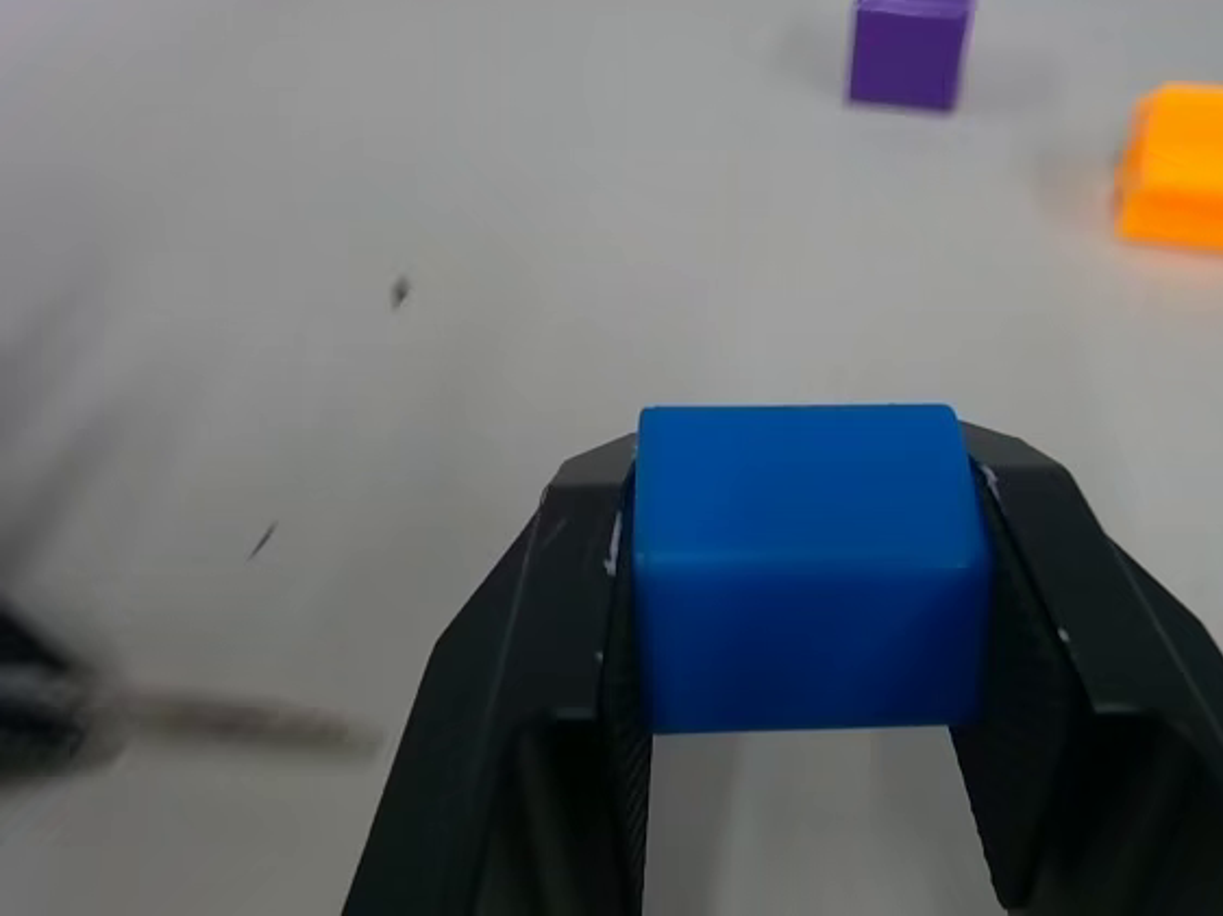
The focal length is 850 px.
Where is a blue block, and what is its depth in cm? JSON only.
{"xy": [797, 564], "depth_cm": 6.8}
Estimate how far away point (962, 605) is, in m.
0.070
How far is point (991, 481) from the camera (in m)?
0.073
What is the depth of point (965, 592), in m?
0.069
